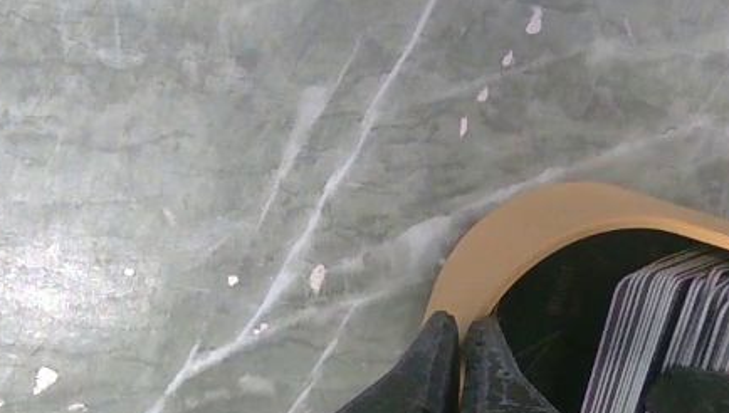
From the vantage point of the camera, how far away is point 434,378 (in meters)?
0.103

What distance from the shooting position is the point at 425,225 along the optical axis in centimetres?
18.5

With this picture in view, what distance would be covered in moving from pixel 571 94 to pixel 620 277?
51 millimetres

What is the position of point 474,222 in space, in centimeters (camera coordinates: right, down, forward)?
(2.9, 0.4, 18.6)

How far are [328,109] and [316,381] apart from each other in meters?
0.071

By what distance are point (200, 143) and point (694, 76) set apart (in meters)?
0.124

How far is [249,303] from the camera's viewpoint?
7.30 inches

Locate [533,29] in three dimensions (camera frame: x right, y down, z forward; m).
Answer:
(0.041, -0.043, 0.174)

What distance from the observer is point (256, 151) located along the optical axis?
0.176m

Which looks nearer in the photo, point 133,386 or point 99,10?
point 99,10

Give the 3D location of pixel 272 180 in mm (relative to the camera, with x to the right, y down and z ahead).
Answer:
(-21, -6, 178)

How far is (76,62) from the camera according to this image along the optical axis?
16.7 centimetres

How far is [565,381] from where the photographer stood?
0.192 m

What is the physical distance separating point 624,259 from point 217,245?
10.4cm

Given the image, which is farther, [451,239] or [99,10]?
[451,239]

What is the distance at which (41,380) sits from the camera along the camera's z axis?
0.609 feet

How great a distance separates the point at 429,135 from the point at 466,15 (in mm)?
29

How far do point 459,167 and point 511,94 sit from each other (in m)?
0.022

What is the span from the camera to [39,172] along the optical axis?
0.566ft

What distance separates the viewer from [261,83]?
17.2cm

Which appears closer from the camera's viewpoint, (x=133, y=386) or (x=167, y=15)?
(x=167, y=15)
